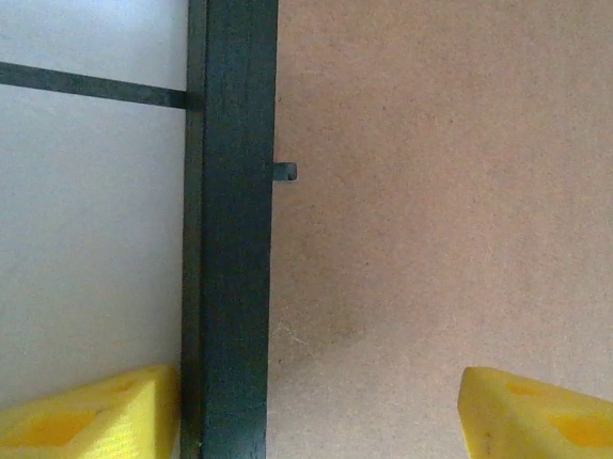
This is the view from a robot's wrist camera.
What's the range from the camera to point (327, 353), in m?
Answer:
0.109 meters
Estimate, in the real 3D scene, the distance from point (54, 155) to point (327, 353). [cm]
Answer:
7.6 centimeters
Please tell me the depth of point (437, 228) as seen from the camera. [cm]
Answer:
12.6 centimeters
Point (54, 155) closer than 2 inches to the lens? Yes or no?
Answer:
no
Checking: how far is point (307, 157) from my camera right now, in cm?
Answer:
10.4 centimeters
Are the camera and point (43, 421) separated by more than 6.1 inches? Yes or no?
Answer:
no
